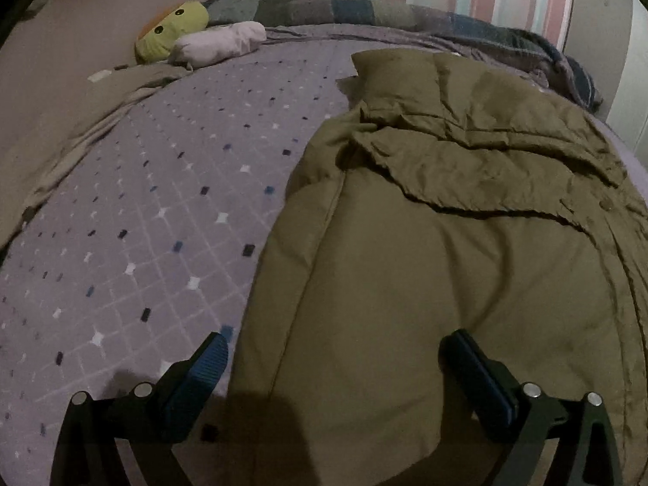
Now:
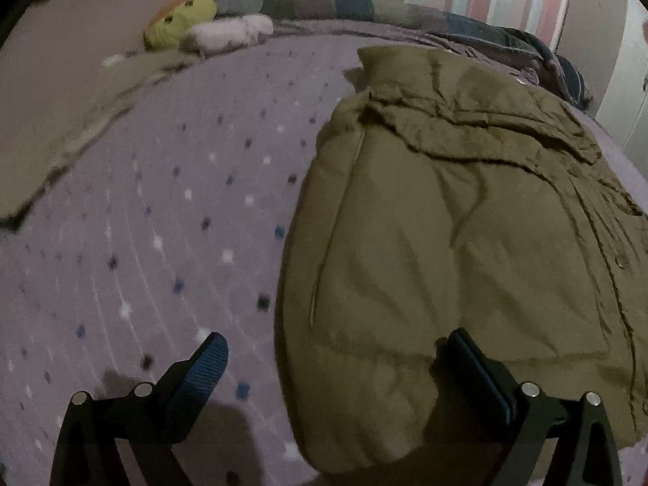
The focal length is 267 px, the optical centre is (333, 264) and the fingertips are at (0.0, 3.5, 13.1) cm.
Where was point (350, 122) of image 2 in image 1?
[325, 164]
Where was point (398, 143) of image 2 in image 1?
[391, 193]
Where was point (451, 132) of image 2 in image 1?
[464, 162]
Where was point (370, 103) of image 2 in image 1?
[357, 132]
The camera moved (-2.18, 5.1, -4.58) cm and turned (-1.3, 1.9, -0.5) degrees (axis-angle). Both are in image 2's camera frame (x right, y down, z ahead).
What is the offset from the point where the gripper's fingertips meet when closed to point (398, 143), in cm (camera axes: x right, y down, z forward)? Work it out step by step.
Match in image 1: (391, 193)
Lens distortion: too large to triangulate
Estimated depth ≈ 19.6 cm
Right of the camera ≈ 5.3 cm
Down from the camera ≈ -9.8 cm
From the fingertips = (right, down, depth) - fingertips = (5.3, -9.8, 19.6) - (0.0, 3.5, 13.1) = (5.3, -13.3, 6.5) cm
Between the fingers? no
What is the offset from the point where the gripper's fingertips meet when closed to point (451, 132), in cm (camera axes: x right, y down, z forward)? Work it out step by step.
Match in image 1: (464, 162)
Lens distortion: too large to triangulate
Estimated depth ≈ 22.7 cm
Right of the camera ≈ 11.9 cm
Down from the camera ≈ -13.3 cm
From the fingertips = (right, down, depth) - fingertips = (11.9, -13.3, 22.7) - (0.0, 3.5, 13.1) = (11.9, -16.8, 9.6) cm
Between the fingers? no
